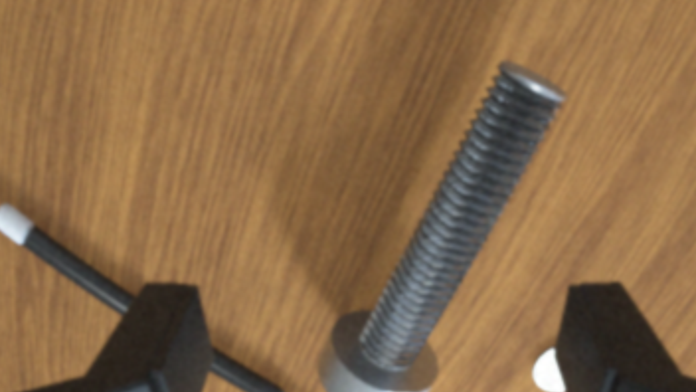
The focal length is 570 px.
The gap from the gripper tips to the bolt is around 1.2 in.
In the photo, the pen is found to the left of the gripper.
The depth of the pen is 6.0 in.
